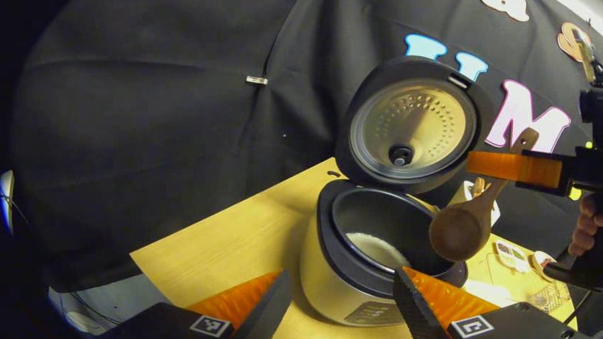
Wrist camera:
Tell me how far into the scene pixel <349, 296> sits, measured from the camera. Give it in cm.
20.2 centimeters

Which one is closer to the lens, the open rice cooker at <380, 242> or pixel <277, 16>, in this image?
the open rice cooker at <380, 242>

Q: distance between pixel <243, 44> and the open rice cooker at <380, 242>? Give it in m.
0.825 meters

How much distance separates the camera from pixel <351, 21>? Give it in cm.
72.7 centimeters

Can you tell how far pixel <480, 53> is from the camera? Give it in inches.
21.9 inches

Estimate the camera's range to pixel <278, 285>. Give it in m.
0.120 meters

